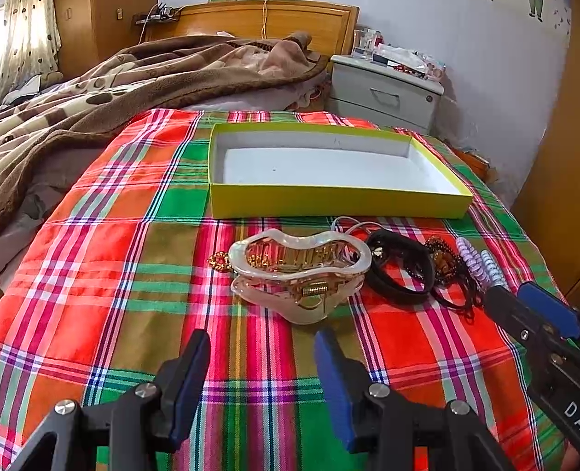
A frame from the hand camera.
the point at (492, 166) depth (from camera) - 1121mm
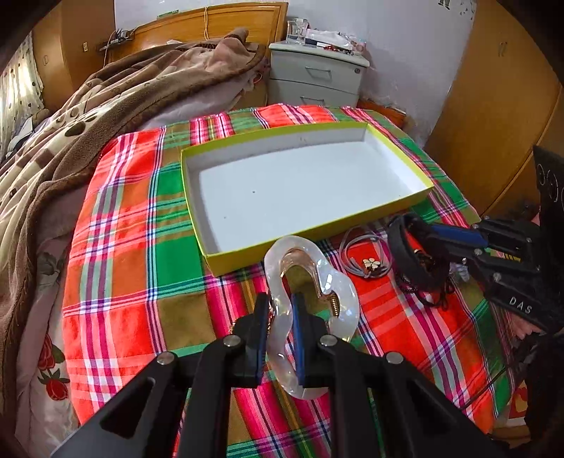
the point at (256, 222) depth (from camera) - 203mm
